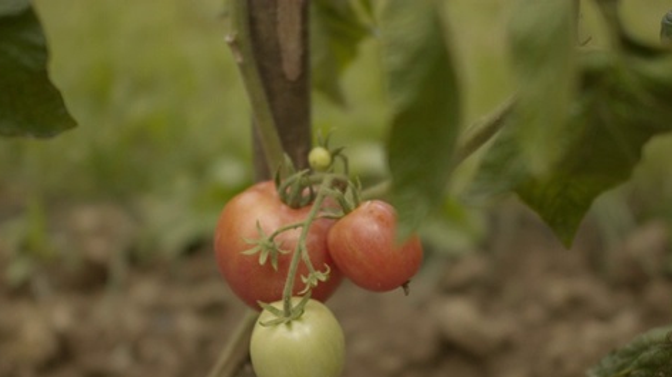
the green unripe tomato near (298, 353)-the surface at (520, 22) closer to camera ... the surface at (520, 22)
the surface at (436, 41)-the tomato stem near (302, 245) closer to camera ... the surface at (436, 41)
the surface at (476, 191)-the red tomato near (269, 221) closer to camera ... the surface at (476, 191)
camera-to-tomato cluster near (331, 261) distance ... 815 millimeters
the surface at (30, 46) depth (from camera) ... 739 millimeters
